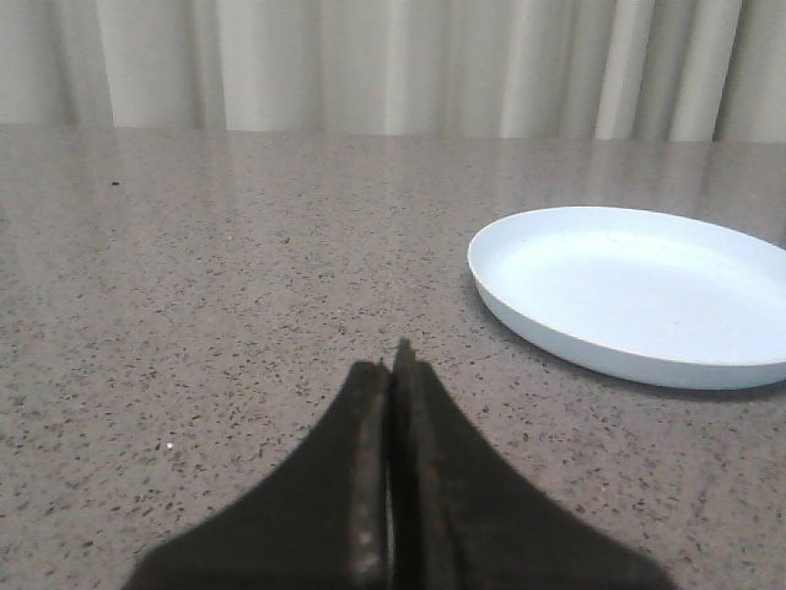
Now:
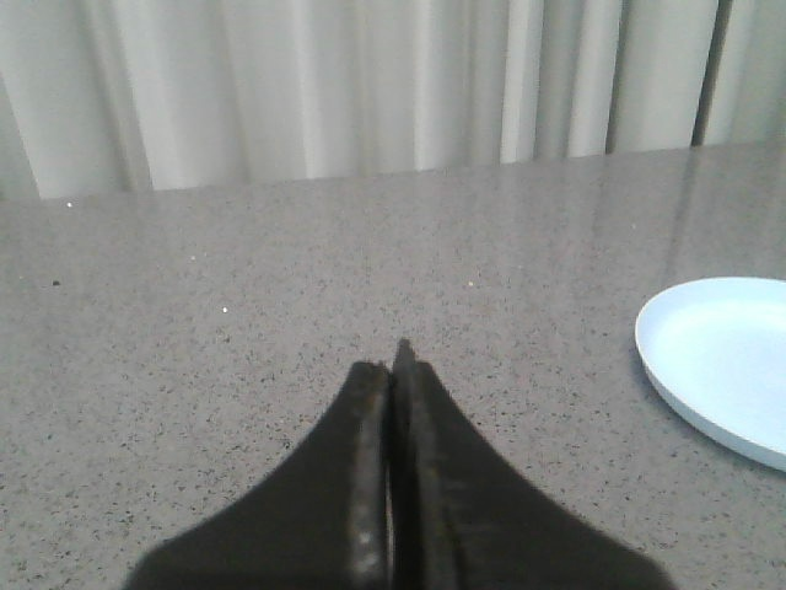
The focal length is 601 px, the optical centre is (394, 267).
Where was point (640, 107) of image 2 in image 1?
[757, 94]
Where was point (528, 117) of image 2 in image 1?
[631, 91]
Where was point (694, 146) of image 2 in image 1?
out of view
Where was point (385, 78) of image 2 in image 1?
[478, 34]
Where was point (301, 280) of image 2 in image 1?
[370, 208]
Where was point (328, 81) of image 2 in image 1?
[419, 31]
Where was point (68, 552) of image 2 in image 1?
[74, 405]
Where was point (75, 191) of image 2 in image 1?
[149, 122]
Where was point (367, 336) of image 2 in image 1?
[442, 258]
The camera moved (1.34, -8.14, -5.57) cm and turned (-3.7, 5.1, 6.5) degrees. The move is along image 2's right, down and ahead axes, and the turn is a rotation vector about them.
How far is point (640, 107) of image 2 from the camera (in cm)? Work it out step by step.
Same point in image 1: (757, 94)
Lens distortion: small
With the camera's turn undone = (757, 94) rotated by (3.7, -5.1, -6.5) degrees = (672, 24)
Disparity in y = 24 - 107 = -83 px
Pixels from centre = 24 - 267 = -243 px
Depth = (focal length × move down - pixels from centre × move ahead) / disparity = (601 × (-8.14) - (-243) × (-5.57)) / (-83) = (-4892.14 - 1353.51) / (-83) = -6245.65 / (-83) = 75.2 cm
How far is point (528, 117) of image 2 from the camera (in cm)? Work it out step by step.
Same point in image 1: (631, 91)
Lens distortion: small
With the camera's turn undone = (631, 91) rotated by (3.7, -5.1, -6.5) degrees = (553, 31)
Disparity in y = 31 - 117 = -86 px
Pixels from centre = 31 - 267 = -236 px
Depth = (focal length × move down - pixels from centre × move ahead) / disparity = (601 × (-8.14) - (-236) × (-5.57)) / (-86) = (-4892.14 - 1314.52) / (-86) = -6206.66 / (-86) = 72.2 cm
